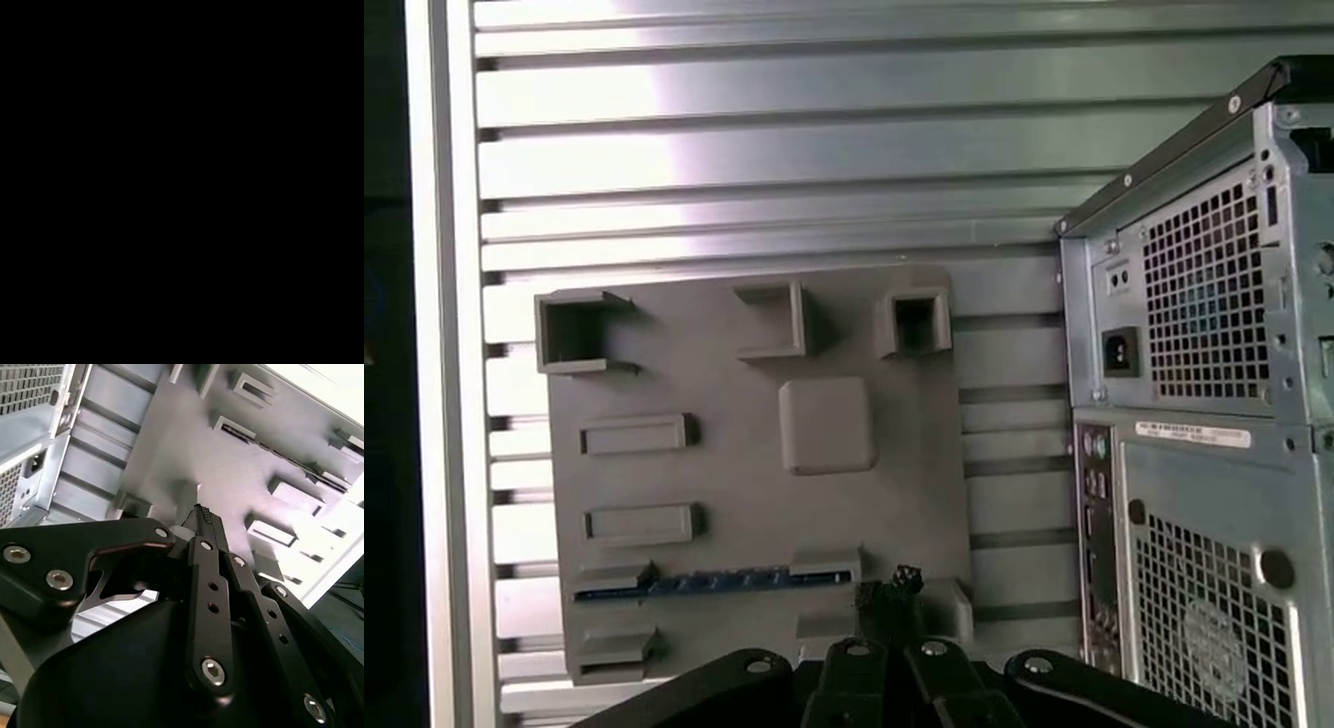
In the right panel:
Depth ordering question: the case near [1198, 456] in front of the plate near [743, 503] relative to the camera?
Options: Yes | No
Yes
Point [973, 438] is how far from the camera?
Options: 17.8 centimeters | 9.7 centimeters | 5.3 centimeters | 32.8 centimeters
32.8 centimeters
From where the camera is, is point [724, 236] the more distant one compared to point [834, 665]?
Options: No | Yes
Yes
